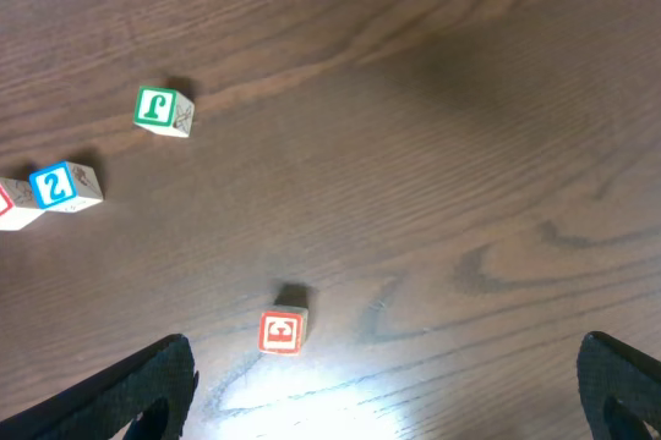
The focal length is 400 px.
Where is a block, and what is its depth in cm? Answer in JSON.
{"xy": [64, 183], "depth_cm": 29.7}
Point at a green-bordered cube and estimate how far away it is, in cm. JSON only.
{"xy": [165, 108], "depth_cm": 30.1}
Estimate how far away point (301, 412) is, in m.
0.32
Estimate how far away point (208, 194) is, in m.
0.33
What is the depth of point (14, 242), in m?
0.32
